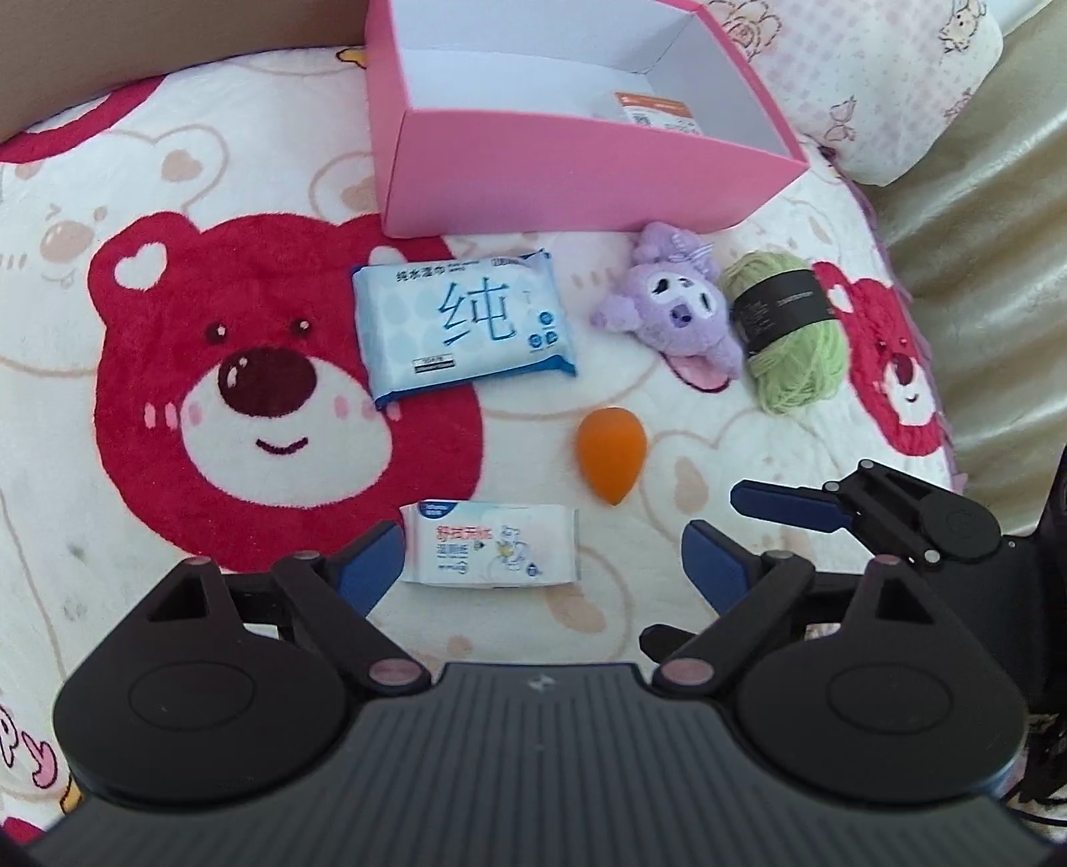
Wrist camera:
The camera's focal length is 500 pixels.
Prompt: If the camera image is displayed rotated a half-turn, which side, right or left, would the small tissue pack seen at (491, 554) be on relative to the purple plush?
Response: right

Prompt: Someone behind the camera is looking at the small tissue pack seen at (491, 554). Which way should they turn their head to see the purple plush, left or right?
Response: right

